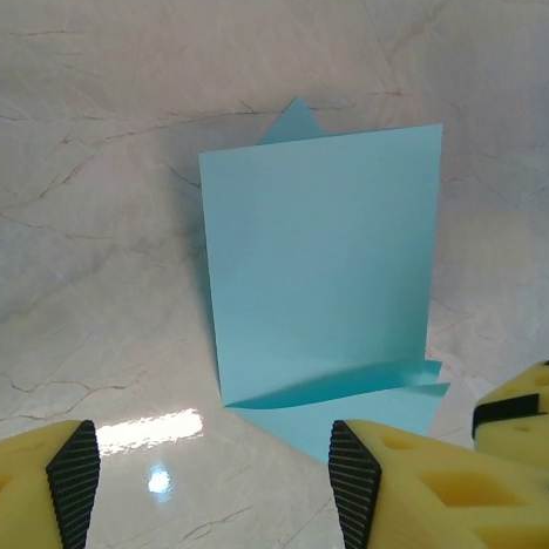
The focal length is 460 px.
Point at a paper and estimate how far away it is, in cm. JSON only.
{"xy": [322, 256], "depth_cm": 17.3}
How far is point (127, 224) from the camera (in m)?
0.154
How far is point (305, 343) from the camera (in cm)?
18.1
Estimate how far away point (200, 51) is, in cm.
16.6
